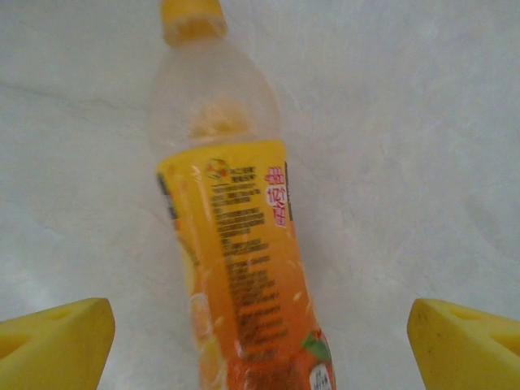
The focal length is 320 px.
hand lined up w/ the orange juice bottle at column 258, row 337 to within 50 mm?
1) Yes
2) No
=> 1
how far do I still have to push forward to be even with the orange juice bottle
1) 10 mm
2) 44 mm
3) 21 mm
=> 3
